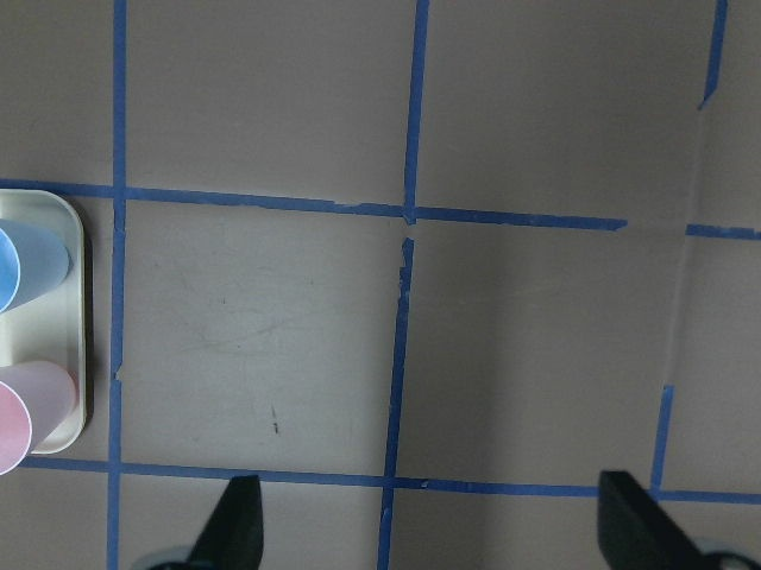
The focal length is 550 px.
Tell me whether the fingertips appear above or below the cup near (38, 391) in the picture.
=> below
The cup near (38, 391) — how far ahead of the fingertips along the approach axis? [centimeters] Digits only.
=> 24.5
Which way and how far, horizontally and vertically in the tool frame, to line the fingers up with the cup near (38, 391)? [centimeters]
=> left: 27.2, down: 4.9
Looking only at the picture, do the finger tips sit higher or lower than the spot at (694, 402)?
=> lower
